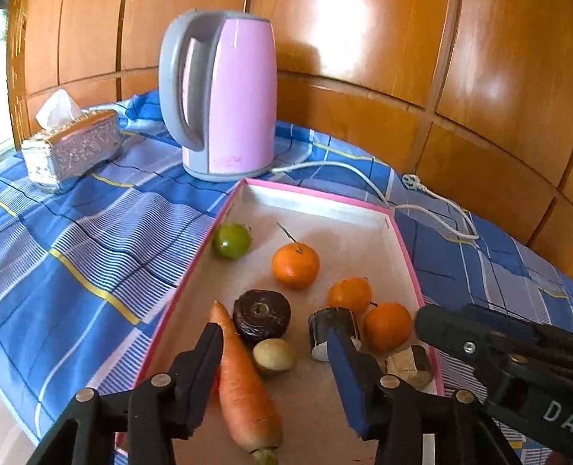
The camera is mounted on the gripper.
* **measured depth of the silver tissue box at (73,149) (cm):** 30.4
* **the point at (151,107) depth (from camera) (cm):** 54.9
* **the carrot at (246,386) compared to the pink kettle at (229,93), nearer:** carrot
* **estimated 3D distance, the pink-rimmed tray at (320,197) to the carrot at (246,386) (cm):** 23.3
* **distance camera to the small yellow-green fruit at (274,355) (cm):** 14.6
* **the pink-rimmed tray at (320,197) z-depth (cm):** 31.3
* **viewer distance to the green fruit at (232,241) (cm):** 22.4
